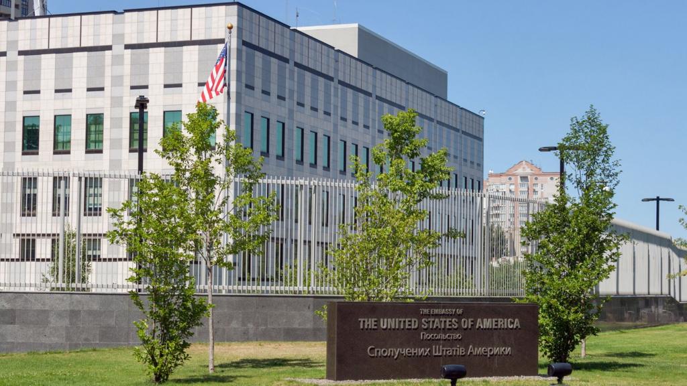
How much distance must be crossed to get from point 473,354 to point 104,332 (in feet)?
40.2

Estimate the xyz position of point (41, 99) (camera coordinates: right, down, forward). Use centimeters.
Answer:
(-1964, -608, 6825)

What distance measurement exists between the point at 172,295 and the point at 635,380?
9.85 metres

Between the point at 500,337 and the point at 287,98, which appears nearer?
the point at 500,337

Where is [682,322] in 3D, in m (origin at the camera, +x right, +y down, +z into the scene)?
(16.78, 6.39, 51.97)

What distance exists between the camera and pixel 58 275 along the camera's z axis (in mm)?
29812

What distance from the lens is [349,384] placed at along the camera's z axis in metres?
19.9

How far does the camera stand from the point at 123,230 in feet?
71.2

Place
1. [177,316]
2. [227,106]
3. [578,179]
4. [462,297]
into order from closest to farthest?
[177,316], [578,179], [462,297], [227,106]

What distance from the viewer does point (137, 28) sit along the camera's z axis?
2579 inches

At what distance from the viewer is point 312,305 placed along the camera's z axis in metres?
31.5

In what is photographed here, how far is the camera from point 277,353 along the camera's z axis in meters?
28.0

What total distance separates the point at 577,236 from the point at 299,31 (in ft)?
158

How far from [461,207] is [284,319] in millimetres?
7604

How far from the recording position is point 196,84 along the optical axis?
64125 mm

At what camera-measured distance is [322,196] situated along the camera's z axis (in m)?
32.7

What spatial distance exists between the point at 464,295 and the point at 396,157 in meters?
8.09

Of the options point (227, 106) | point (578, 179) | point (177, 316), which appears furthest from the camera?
point (227, 106)

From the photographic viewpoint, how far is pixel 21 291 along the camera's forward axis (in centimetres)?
2966

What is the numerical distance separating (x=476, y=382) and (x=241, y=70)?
45366mm

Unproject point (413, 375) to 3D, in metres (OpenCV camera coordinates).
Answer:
(1.39, 3.63, 20.84)

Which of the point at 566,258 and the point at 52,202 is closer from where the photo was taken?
the point at 566,258

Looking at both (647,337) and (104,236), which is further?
(647,337)
